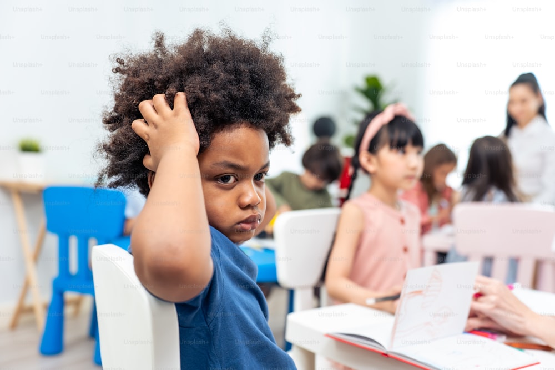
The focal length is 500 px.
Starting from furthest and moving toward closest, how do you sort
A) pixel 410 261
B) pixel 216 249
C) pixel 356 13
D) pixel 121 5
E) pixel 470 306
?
pixel 356 13
pixel 121 5
pixel 410 261
pixel 470 306
pixel 216 249

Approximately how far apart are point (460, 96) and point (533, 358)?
4905 millimetres

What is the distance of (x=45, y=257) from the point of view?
10.5ft

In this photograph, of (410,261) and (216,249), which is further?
(410,261)

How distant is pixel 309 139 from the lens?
5055 millimetres

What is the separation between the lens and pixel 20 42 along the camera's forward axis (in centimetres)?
302

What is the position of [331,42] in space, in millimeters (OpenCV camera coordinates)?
(593, -1564, 5527)

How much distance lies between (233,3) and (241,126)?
150 inches

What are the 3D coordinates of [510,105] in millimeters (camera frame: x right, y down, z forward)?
(1491, -511, 3221)

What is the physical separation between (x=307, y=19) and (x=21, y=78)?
2.98 metres

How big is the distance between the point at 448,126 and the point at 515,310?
15.5 ft

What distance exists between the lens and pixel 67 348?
257 cm

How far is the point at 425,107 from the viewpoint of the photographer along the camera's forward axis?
5.68 meters

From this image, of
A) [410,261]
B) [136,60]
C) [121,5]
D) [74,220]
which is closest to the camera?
[136,60]

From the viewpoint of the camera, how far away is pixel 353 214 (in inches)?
58.0

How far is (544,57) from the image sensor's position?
464 centimetres

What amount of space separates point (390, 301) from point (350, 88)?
4926 mm

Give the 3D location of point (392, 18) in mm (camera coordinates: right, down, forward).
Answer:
(1337, -1933, 5852)

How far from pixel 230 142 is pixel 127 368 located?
0.31m

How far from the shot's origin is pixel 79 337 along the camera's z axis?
2.76 m

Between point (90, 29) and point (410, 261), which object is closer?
point (410, 261)

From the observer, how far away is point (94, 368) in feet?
7.55

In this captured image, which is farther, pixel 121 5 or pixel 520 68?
pixel 520 68
